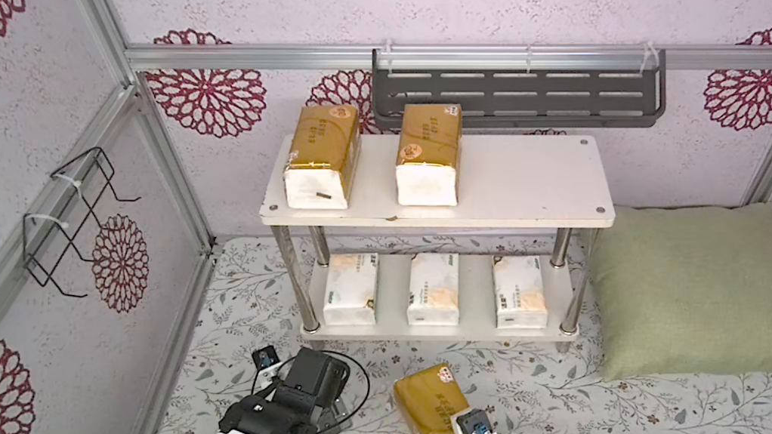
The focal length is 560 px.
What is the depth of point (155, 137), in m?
1.044
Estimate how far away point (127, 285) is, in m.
0.993
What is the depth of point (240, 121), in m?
1.062
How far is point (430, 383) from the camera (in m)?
0.794
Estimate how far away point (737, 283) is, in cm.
97.9
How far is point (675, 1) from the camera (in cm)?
90.9
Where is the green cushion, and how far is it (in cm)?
(725, 290), 97.4 cm
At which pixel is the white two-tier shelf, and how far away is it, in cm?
(496, 265), 103.9 cm
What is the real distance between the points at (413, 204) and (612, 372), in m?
0.449
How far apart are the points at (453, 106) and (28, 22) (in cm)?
58.3
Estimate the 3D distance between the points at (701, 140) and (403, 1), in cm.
63.9
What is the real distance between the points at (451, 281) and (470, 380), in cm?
18.4
